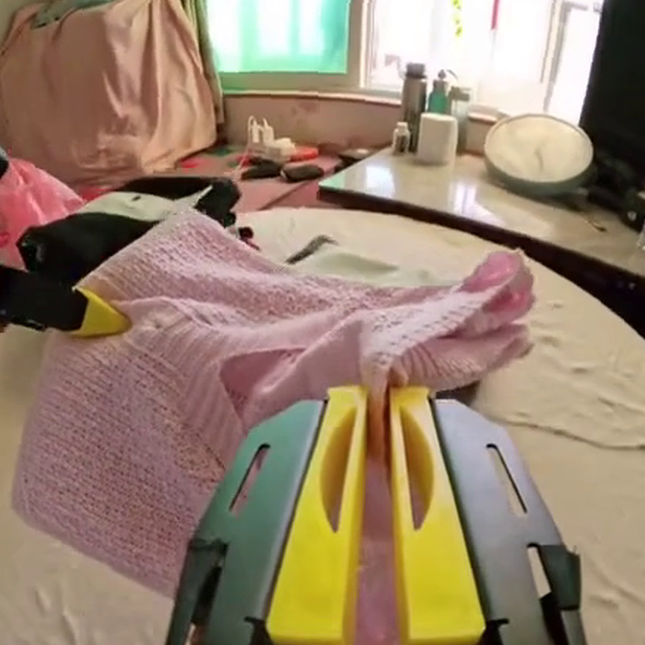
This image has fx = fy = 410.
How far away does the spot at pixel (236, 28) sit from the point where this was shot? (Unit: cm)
167.2 cm
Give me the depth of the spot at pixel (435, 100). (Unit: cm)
124.1 cm
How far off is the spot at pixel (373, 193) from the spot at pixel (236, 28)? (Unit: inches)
54.1 in
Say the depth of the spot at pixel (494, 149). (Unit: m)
1.101 m
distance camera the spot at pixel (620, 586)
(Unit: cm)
28.7 cm
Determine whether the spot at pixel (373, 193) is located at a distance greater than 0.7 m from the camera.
yes
